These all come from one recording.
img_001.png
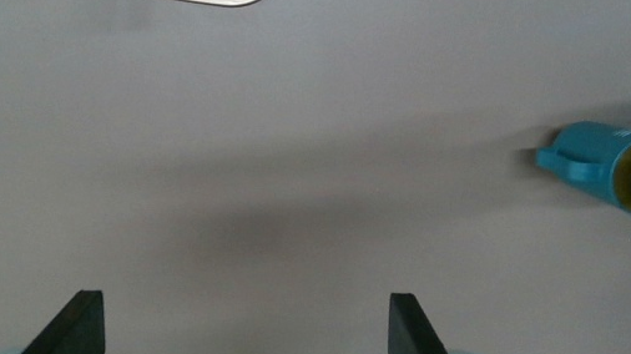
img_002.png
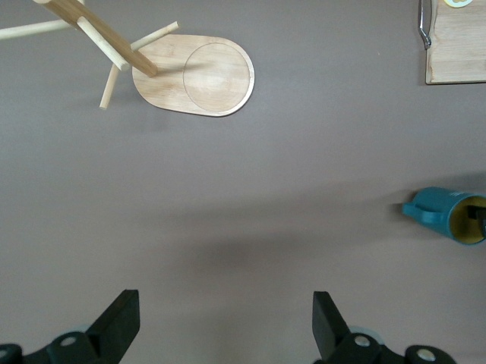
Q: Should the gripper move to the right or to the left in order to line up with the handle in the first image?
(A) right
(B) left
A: A
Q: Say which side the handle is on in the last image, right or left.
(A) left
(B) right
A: B
